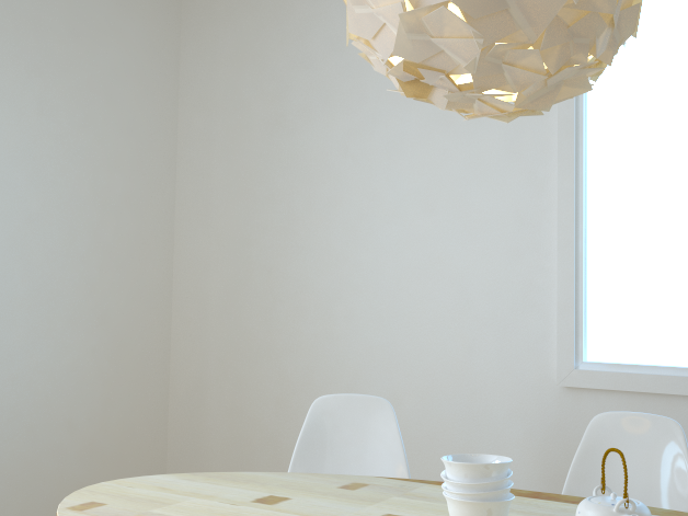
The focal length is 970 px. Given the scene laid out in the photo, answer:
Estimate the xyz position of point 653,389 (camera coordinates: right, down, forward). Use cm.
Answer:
(107, 45, 340)

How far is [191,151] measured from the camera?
4563mm

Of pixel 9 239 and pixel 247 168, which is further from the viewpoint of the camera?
pixel 247 168

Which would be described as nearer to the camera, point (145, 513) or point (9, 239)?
point (145, 513)

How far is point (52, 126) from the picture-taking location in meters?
3.93

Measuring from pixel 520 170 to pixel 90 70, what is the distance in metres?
1.87

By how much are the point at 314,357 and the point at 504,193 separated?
1.09 m

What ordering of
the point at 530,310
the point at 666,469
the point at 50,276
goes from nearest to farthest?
the point at 666,469 → the point at 530,310 → the point at 50,276

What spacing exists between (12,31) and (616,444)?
269 centimetres

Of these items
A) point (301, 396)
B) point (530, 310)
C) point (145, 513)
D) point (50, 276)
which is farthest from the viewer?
point (301, 396)

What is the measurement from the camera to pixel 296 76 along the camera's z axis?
14.0ft

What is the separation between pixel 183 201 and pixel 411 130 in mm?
1226

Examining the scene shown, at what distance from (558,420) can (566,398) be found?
0.09 m

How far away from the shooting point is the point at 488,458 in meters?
2.16

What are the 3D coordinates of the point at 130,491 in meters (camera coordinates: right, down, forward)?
(-0.53, 0.58, 2.42)

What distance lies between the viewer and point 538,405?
3662mm

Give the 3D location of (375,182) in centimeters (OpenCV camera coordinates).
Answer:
(13, -32, 405)

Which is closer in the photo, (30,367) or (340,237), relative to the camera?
(30,367)

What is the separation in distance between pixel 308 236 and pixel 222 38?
1.06m

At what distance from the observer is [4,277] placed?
3.74 m

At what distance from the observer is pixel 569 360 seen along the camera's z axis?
3.56m

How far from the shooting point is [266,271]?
4314 mm

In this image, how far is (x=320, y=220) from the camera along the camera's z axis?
13.7 ft
